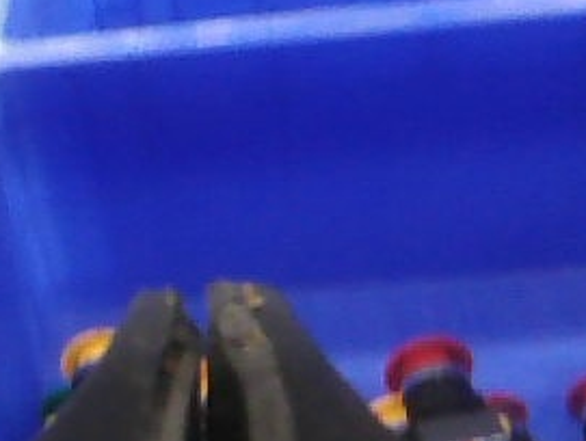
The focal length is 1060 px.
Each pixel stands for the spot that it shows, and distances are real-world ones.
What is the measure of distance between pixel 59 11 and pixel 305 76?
247mm

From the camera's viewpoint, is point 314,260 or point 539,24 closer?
point 539,24

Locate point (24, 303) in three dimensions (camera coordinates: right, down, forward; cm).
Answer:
(-12.8, 4.0, 50.4)

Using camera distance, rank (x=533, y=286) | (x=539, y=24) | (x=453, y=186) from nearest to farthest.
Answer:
1. (x=539, y=24)
2. (x=453, y=186)
3. (x=533, y=286)

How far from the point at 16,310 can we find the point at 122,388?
399 millimetres

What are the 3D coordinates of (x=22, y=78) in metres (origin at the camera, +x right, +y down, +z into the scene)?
(-0.123, -0.064, 0.470)

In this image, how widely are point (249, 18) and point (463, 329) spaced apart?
35.8 cm

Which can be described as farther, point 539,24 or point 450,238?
point 450,238

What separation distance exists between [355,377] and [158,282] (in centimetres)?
11.2

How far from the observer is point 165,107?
1.597ft

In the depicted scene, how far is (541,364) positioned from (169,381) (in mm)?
446

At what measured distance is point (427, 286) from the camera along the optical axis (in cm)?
56.8

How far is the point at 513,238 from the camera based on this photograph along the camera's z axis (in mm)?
556

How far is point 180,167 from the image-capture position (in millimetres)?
509

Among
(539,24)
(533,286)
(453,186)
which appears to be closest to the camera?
(539,24)

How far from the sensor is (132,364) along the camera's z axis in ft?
0.347

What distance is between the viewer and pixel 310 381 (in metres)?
0.100

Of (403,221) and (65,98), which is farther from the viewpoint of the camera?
(403,221)

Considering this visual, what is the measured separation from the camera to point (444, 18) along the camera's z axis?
474mm

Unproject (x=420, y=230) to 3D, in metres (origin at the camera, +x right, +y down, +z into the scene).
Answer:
(0.064, 0.004, 0.547)

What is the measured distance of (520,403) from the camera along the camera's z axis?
47.8cm

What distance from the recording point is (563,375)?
0.524 m

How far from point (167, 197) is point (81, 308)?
84 mm
